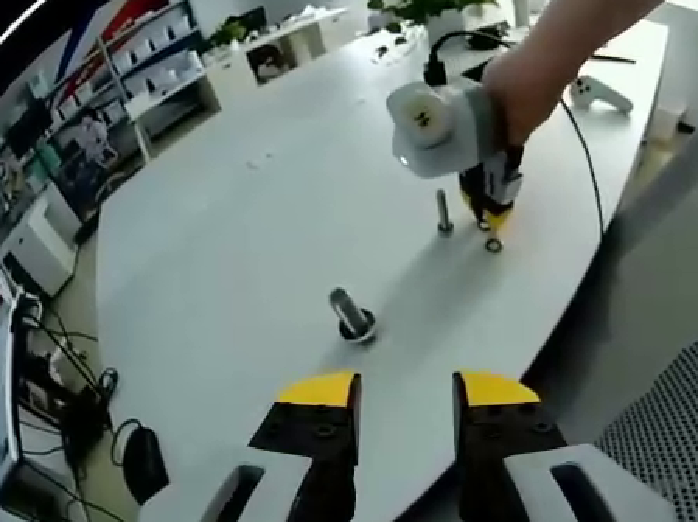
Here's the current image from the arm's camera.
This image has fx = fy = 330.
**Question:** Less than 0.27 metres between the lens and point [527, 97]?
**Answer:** yes

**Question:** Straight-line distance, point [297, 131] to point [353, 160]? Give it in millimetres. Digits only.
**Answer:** 235

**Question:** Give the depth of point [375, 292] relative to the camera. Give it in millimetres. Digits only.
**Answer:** 348

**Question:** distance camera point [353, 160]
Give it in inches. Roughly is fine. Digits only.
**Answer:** 21

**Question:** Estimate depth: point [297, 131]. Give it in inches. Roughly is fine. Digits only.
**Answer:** 27

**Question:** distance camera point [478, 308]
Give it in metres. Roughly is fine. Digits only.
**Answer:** 0.30

